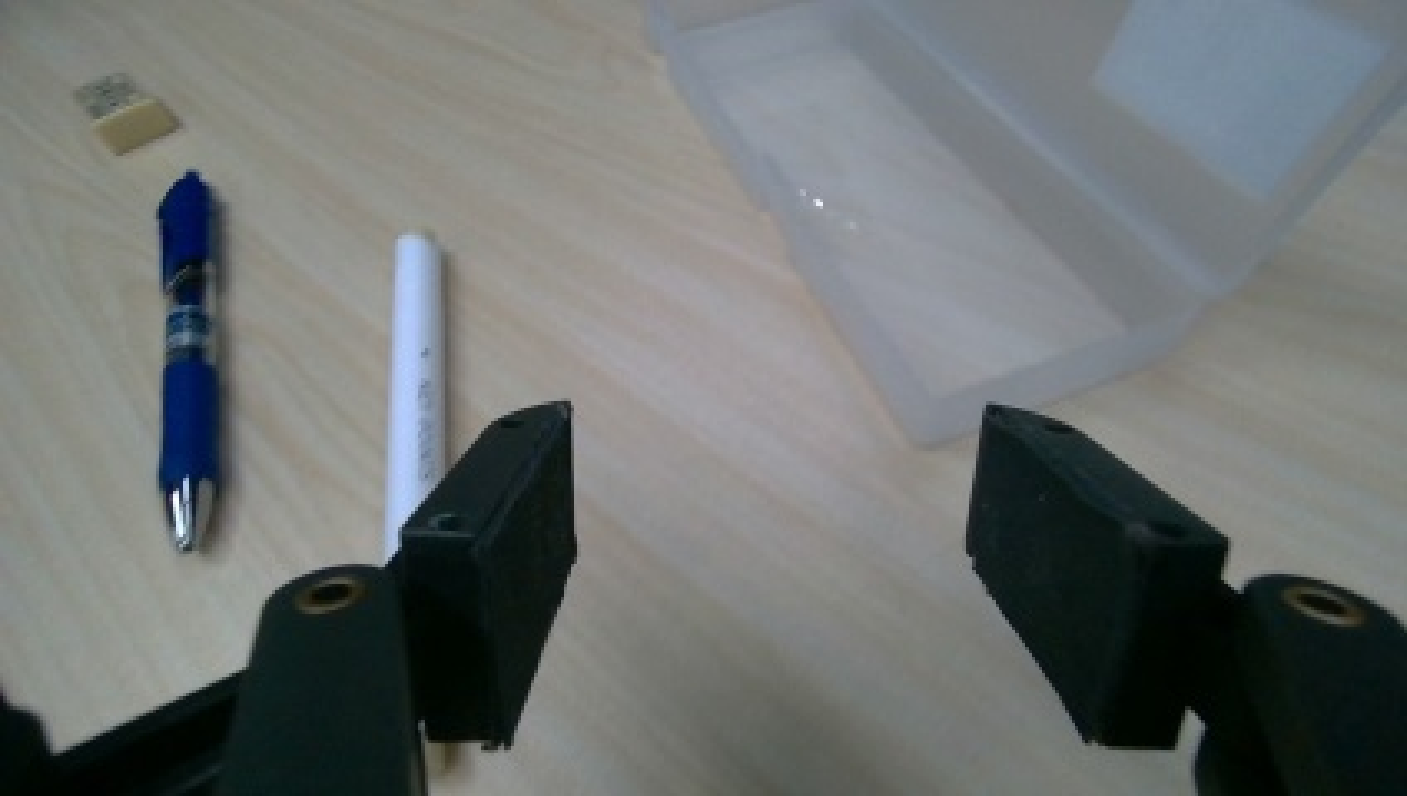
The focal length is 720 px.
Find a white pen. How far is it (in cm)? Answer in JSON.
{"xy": [416, 376], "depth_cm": 17.7}
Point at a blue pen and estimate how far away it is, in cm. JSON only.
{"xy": [190, 356], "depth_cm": 18.6}
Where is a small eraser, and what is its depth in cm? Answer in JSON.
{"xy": [127, 111], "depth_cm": 25.7}
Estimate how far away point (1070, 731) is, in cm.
12.9
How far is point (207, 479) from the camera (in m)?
0.168
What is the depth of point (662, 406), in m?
0.179
